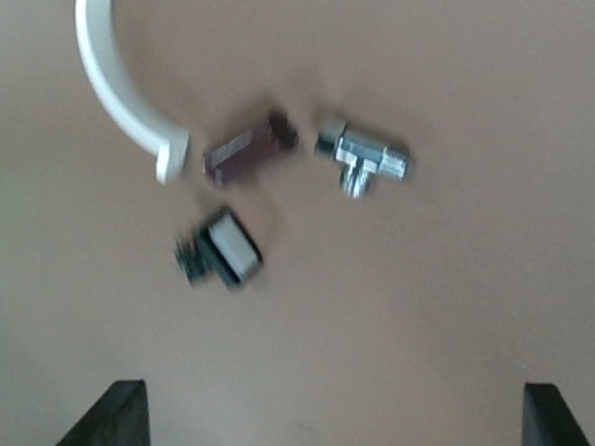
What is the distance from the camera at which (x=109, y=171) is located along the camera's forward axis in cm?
49.7

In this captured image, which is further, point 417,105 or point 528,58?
point 417,105

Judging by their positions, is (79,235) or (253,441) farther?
(253,441)

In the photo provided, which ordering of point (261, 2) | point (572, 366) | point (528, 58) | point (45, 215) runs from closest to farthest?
point (528, 58) < point (261, 2) < point (572, 366) < point (45, 215)

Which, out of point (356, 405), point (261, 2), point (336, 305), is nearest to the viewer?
point (261, 2)

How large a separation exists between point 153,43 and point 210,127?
0.067 meters

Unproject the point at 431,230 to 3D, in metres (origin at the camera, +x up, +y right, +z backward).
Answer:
(-0.005, 0.089, -0.413)

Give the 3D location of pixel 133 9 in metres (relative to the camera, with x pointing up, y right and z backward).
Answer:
(0.141, -0.107, -0.424)

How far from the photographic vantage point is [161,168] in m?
0.442

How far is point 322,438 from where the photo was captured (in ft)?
1.784

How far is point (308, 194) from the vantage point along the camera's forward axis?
1.433ft

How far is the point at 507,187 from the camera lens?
14.91 inches

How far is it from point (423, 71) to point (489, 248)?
123 millimetres

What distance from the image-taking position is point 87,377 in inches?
24.50

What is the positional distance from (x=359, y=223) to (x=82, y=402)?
0.363 meters

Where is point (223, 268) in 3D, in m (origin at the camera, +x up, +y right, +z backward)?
(-0.030, -0.050, -0.453)

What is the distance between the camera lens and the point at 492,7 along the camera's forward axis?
33.4cm

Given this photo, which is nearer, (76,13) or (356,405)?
(76,13)

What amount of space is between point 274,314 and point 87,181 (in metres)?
0.176

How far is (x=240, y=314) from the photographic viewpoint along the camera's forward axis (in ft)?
1.684

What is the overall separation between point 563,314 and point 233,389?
0.284 m

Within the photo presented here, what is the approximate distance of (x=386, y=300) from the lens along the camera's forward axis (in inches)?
17.85

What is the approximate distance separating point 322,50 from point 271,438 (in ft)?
1.131
